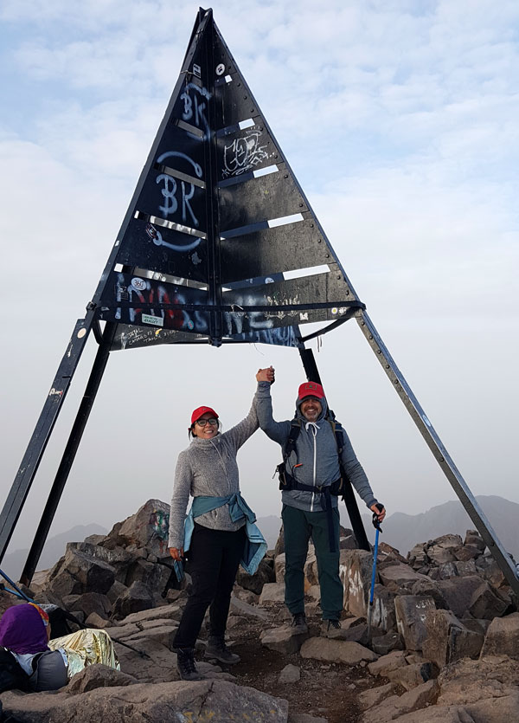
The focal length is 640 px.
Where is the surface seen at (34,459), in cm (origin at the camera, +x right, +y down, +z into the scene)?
(-209, 91, 592)

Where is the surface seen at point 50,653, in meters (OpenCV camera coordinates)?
(-1.36, 1.90, 4.16)

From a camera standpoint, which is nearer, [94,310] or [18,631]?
[18,631]

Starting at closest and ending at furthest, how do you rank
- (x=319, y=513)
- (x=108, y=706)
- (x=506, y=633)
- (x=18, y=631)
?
(x=108, y=706) < (x=18, y=631) < (x=506, y=633) < (x=319, y=513)

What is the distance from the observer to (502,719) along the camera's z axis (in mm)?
3664

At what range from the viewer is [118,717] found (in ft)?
10.7

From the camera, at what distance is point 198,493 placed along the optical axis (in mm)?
5562

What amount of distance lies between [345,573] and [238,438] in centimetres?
248

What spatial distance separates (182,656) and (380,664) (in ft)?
5.49

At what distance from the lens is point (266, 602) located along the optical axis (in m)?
8.18

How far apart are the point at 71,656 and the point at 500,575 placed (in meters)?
6.65

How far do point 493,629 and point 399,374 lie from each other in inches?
111

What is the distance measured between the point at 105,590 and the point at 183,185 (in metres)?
5.05

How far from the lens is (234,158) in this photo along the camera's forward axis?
7.86m

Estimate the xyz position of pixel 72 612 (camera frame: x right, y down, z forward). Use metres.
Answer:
(-2.07, 2.78, 7.08)

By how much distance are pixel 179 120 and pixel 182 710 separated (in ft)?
20.9

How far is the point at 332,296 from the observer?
7395mm

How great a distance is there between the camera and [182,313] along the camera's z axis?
7.21 metres

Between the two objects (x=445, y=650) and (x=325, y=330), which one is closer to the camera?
(x=445, y=650)

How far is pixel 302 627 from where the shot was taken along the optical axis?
622cm

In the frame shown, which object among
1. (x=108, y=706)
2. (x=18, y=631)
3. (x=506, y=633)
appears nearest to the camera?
(x=108, y=706)

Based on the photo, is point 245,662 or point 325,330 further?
point 325,330

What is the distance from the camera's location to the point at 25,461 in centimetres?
597
